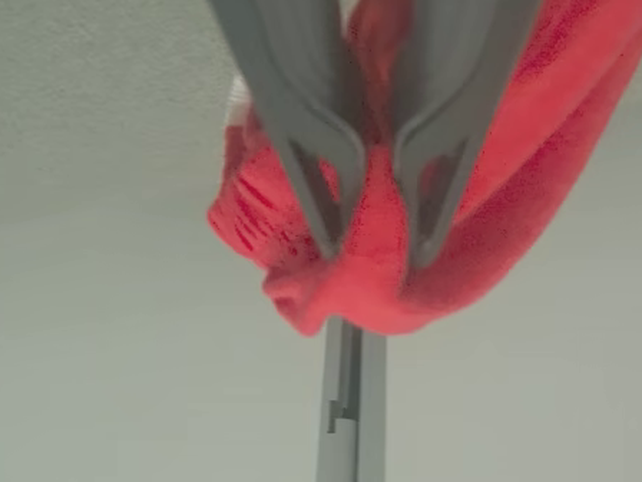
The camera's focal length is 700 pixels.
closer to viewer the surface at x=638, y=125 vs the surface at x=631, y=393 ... surface at x=631, y=393
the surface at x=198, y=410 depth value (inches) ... 30.7
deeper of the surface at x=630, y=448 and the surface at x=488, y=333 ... surface at x=488, y=333
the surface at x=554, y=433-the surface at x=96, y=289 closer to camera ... surface at x=554, y=433
